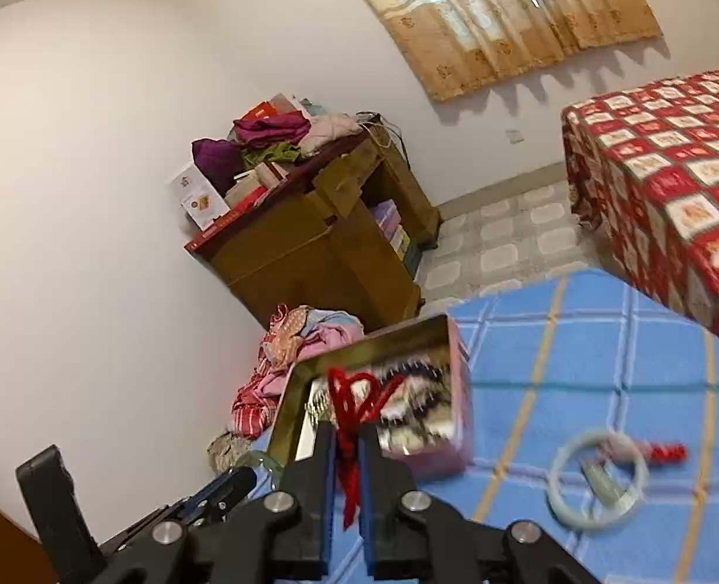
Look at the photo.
What's the spatial distance between the tin at pixel 434,457 and the blue cloth at pixel 615,381?

0.5 feet

Which sits in front relative to the camera, the blue cloth at pixel 615,381 or the point at 614,472?

the point at 614,472

I'm wondering how far the point at 544,84 is from the point at 378,127.

3.2 feet

Which has the larger distance to the camera, the tin at pixel 434,457 or the point at 544,84?

the point at 544,84

For this image, determine the depth of the point at 525,79.

5.1 feet

What's the as-the-crow-flies distance from the point at 246,371 to the point at 390,137?

4.9 feet

Taking depth into account, what's the distance between the point at 614,472 and the point at 525,79?

6.7 feet

What distance is the point at 246,371 from the camera at?

4.6 feet

